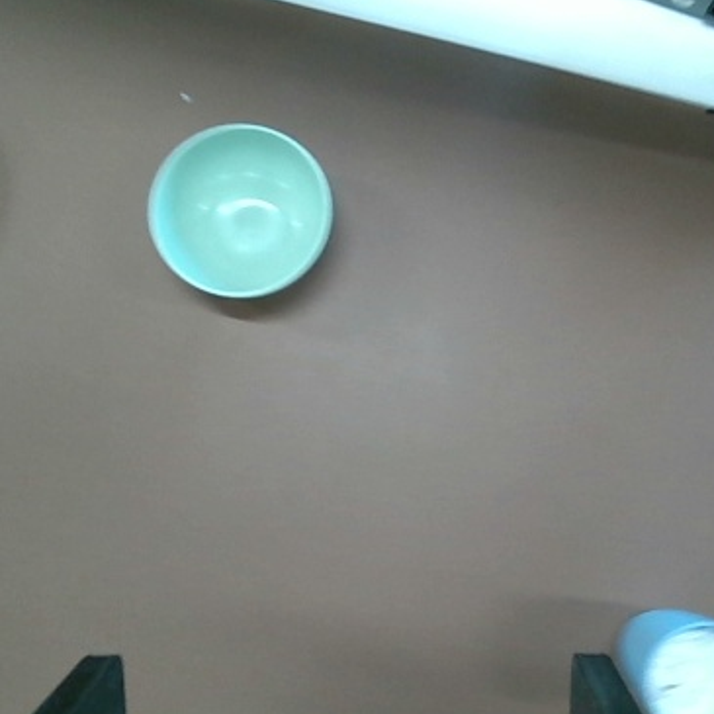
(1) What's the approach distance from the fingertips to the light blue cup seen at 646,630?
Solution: 37.5 cm.
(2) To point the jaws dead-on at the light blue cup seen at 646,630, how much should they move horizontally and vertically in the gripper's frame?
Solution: Right: 19.1 cm, down: 15.1 cm.
